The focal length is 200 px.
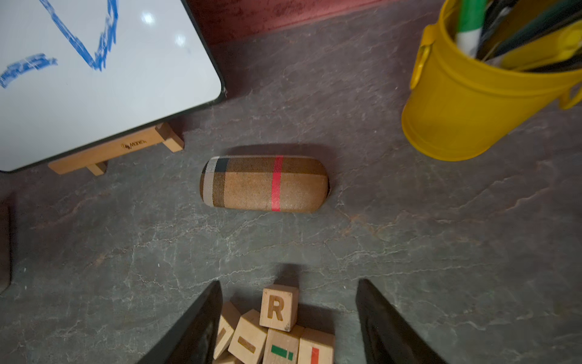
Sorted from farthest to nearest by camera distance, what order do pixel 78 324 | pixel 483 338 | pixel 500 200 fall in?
pixel 78 324
pixel 500 200
pixel 483 338

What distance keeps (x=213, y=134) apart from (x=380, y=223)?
0.260m

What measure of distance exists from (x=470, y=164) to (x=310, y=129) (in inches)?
7.01

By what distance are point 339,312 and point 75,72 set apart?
386mm

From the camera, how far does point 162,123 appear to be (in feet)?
0.922

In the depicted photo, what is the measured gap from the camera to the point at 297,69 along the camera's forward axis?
0.312 m

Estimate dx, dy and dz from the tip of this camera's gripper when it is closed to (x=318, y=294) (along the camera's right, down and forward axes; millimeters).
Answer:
(32, 62, 118)

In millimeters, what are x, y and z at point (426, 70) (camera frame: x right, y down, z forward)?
(114, -82, 167)

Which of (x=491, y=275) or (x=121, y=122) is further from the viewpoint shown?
(x=121, y=122)

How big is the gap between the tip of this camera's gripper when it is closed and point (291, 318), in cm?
11.8

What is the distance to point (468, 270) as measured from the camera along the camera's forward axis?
0.613ft

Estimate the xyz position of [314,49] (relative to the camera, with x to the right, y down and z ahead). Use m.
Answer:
(0.042, -0.186, 0.315)

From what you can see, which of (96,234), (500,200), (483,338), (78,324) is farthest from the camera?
(96,234)

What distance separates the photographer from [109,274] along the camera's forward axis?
0.950 ft

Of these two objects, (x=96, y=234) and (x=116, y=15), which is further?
(x=96, y=234)

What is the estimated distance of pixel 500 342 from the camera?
16.8 centimetres

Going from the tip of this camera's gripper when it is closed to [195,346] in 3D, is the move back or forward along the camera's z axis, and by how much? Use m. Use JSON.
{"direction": "back", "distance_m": 0.023}

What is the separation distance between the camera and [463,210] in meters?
0.202

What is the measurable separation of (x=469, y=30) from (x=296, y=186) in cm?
17.9

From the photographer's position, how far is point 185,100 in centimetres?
26.4

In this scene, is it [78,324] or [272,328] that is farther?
[78,324]

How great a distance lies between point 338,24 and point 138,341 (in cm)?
49.0

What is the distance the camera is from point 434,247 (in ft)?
0.653

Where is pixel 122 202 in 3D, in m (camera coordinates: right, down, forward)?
(-0.263, 0.035, 0.325)

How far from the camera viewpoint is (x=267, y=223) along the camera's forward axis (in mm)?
252

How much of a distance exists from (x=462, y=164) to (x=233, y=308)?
284mm

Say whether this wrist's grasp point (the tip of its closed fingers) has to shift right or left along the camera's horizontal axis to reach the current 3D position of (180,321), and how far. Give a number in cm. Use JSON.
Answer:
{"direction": "left", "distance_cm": 3.8}
